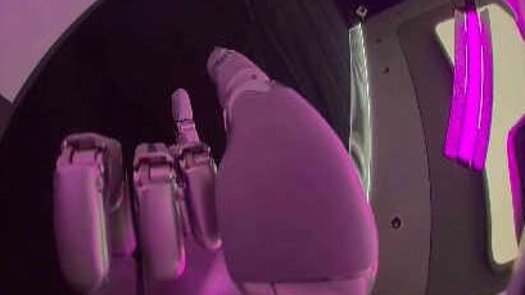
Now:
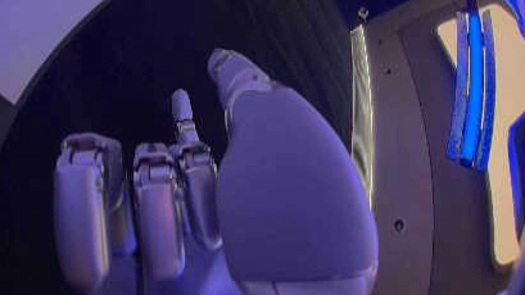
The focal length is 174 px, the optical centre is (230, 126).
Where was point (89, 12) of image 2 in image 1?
[85, 10]
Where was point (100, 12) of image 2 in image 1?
[96, 10]
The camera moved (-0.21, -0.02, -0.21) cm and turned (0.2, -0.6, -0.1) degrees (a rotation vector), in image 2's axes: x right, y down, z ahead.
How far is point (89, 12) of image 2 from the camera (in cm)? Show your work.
Match in image 1: (85, 10)
Lens distortion: too large to triangulate
Depth ≈ 16.2 cm
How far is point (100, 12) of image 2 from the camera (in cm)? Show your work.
Match in image 1: (96, 10)
Lens distortion: too large to triangulate
Depth ≈ 18.4 cm
